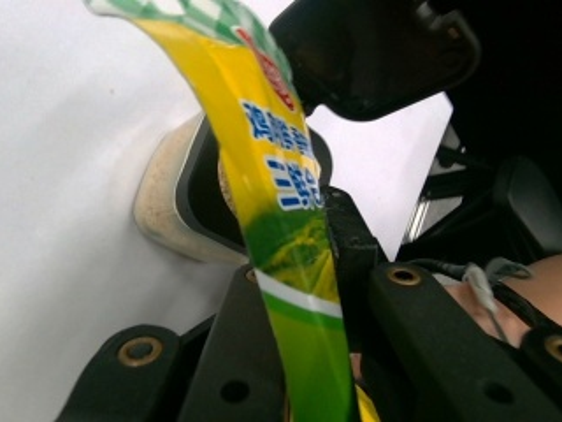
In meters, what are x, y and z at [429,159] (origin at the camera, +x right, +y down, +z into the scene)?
(0.161, -0.056, 0.419)

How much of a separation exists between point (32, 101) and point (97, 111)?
3.2 centimetres

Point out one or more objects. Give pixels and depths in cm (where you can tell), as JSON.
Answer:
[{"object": "bag", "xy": [276, 203]}, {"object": "round beige container", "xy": [162, 203], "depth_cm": 19.0}]

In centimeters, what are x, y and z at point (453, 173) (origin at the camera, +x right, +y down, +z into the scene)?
(66.9, -14.6, 149.3)

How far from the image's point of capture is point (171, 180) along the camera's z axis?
0.182m

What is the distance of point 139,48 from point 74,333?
170 millimetres

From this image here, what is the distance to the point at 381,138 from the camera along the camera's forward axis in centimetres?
37.1

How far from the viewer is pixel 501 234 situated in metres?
0.442

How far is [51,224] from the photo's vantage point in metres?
0.194

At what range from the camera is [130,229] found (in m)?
0.219

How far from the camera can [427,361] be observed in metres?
0.055

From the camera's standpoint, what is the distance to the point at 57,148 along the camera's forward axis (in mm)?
199

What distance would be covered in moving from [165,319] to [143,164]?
0.094 m

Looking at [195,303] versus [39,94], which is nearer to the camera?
[39,94]

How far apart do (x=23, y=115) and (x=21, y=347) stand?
0.116 m

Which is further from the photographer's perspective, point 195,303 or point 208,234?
point 195,303

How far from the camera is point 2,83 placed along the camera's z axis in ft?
0.611
